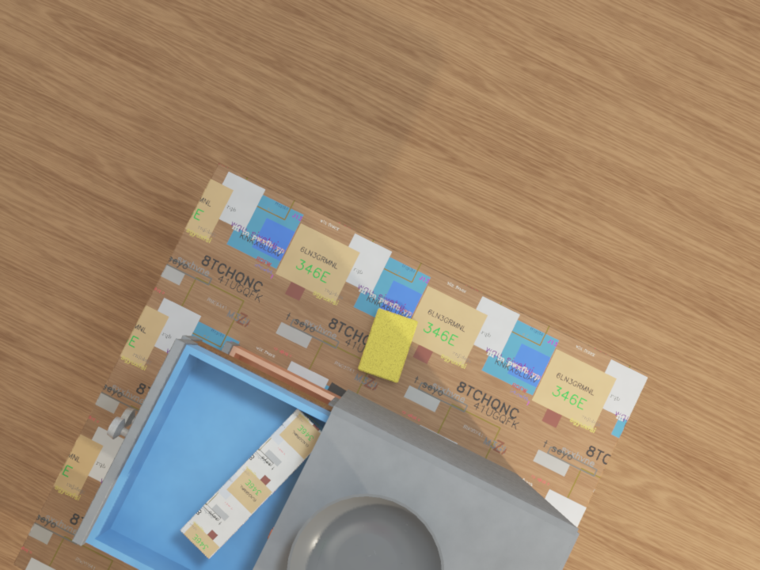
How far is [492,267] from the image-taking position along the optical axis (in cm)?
227.9

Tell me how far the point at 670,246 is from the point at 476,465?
119.6cm

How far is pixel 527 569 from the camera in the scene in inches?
42.45

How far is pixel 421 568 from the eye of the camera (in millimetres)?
1063

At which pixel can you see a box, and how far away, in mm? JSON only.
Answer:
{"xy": [252, 483], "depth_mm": 1136}

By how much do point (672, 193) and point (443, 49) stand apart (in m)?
0.655

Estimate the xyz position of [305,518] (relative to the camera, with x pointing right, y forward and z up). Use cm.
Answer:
(-8.4, 108.2, -26.6)

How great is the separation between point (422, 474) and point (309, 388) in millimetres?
439

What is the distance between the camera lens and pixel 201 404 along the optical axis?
1.181 metres

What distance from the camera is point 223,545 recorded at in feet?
3.836

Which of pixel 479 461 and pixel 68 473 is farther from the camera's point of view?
pixel 68 473

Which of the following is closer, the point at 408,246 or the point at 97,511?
the point at 97,511

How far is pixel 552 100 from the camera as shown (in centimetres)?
230.8

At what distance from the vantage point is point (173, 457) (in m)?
1.177

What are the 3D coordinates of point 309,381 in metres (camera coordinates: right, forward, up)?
(-0.114, 1.543, -0.158)

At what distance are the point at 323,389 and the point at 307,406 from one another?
418 millimetres

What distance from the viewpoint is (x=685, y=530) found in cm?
223.6

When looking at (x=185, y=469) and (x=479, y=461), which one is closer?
(x=185, y=469)
